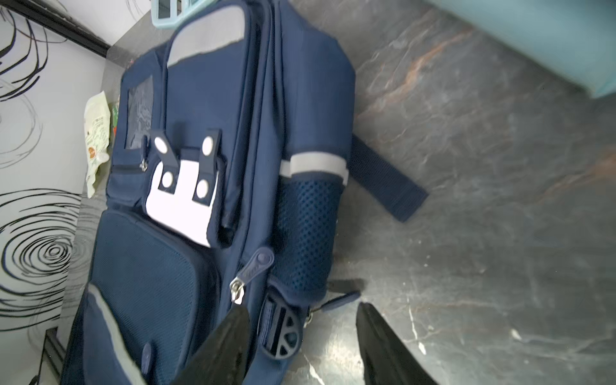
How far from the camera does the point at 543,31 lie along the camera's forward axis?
0.11 metres

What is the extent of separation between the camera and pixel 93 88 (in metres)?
0.62

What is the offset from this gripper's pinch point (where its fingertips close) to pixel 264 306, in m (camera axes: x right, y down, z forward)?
(-0.023, 0.019, 0.043)

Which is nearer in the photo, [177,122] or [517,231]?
[517,231]

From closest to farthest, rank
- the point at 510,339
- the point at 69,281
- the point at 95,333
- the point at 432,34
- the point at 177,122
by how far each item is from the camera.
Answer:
the point at 510,339, the point at 432,34, the point at 177,122, the point at 95,333, the point at 69,281

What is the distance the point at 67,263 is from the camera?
0.58 m

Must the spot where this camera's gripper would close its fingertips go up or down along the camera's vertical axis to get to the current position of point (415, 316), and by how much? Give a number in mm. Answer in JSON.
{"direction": "down", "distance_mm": 26}

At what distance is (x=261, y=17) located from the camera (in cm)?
16.2

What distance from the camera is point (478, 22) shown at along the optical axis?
13.3cm

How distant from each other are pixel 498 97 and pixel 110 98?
734 mm

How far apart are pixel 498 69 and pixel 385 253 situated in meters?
0.13

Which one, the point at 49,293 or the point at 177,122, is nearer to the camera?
the point at 177,122

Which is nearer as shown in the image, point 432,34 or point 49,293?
point 432,34

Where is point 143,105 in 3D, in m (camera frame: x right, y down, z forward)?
(-0.185, -0.094, 0.251)

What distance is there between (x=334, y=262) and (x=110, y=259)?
254 mm

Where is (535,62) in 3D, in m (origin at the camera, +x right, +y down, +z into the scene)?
(0.136, -0.070, 0.124)

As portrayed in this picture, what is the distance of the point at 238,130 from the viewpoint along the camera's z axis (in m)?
0.16

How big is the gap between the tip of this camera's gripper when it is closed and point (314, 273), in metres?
0.03

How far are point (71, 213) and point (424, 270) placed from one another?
2.745 ft

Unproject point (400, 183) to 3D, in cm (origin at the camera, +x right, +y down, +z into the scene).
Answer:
(7.1, -0.5, 15.5)

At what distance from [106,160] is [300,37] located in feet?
1.81

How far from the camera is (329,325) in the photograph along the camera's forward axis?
0.17 meters

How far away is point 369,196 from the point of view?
0.542ft

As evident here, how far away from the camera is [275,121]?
0.14 m

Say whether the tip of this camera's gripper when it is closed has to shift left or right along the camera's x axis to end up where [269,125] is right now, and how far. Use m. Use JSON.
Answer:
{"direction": "left", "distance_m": 0.021}

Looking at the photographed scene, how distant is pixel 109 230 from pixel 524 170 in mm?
381

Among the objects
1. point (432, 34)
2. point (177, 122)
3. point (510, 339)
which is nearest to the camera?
point (510, 339)
